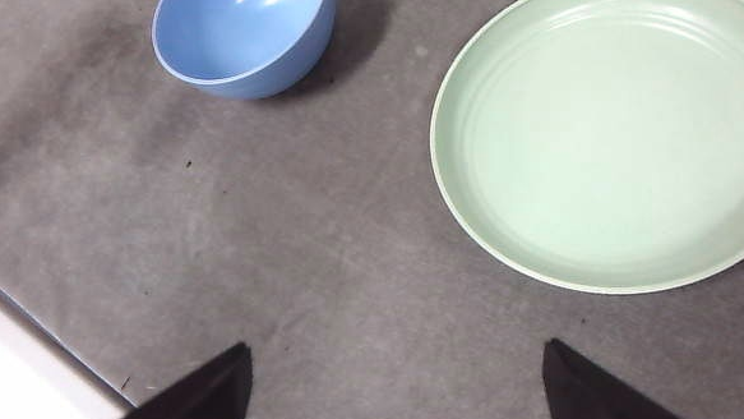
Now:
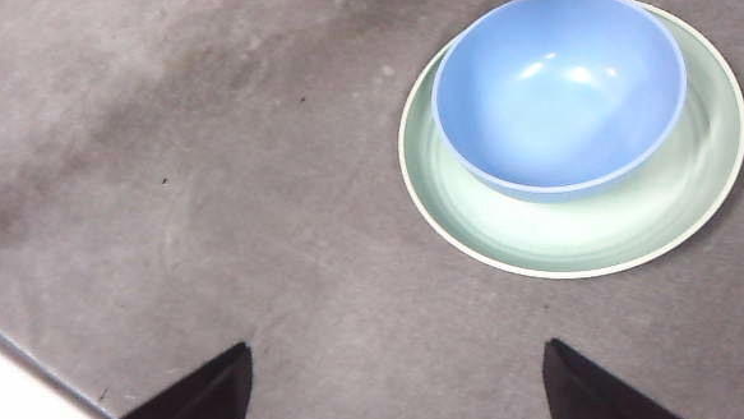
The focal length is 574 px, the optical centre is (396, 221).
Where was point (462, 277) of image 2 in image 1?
[493, 283]
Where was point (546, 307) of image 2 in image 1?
[584, 321]
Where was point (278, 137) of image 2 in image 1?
[305, 121]
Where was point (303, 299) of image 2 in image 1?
[325, 297]
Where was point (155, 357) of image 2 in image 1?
[176, 348]
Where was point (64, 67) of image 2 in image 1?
[91, 39]
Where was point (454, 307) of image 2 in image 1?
[484, 314]
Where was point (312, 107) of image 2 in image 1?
[340, 90]
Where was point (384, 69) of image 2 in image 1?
[417, 50]
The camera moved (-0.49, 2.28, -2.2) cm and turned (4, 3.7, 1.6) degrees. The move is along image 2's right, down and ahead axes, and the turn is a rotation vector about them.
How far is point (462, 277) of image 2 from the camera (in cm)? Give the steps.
Same point in image 1: (493, 283)
Lens distortion: small
Without the rotation = (493, 283) rotated by (-4, -3.7, -1.6) degrees = (458, 321)
Parallax in y = 321 − 277 = 44 px
Pixels from centre = 321 − 221 = 100 px
Depth = (focal length × move down − pixels from centre × move ahead) / parallax = (574 × 2.28 − 100 × (-2.2)) / 44 = (1308.72 − (-220)) / 44 = 1528.72 / 44 = 34.7 cm
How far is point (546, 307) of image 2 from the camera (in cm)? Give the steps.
Same point in image 1: (584, 321)
Lens distortion: small
Without the rotation = (584, 321) rotated by (-4, -3.7, -1.6) degrees = (549, 356)
Parallax in y = 356 − 307 = 49 px
Pixels from centre = 356 − 221 = 135 px
Depth = (focal length × move down − pixels from centre × move ahead) / parallax = (574 × 2.28 − 135 × (-2.2)) / 49 = (1308.72 − (-297)) / 49 = 1605.72 / 49 = 32.8 cm
